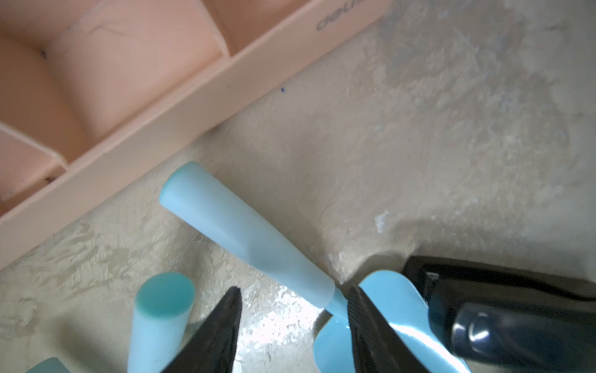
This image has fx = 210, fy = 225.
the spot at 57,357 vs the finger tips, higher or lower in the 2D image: lower
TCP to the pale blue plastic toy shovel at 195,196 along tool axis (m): 0.025
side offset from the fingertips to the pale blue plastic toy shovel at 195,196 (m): left by 0.048
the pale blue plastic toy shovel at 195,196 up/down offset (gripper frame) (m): up by 0.038
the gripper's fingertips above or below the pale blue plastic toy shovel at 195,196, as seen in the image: below
